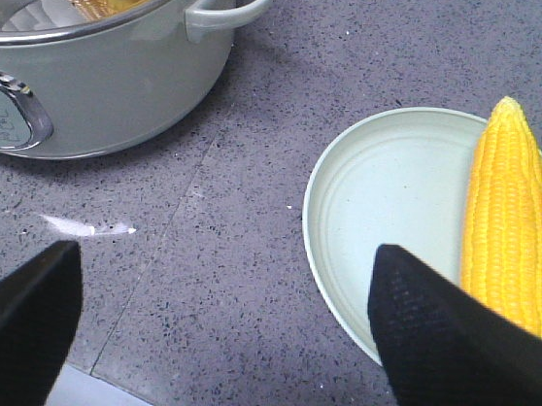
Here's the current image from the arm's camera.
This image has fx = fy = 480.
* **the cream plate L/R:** right
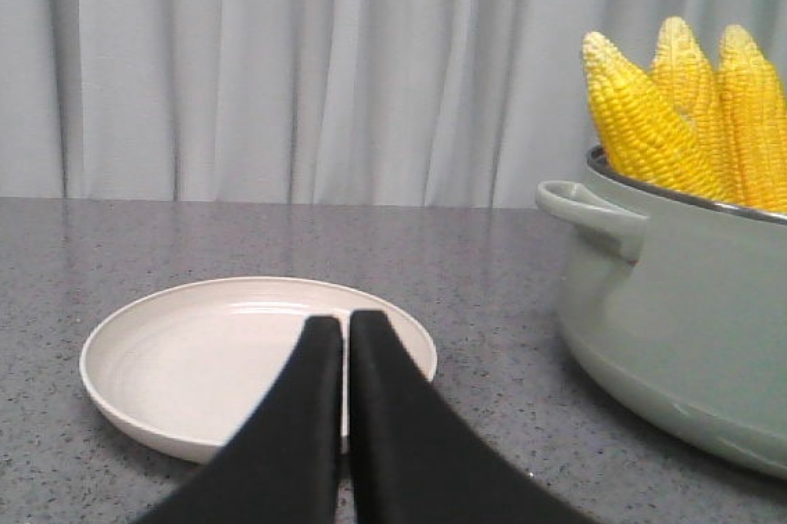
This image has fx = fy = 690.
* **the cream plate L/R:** left
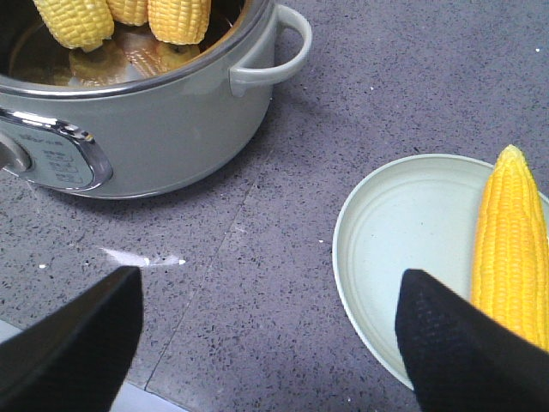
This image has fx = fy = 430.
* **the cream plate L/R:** right
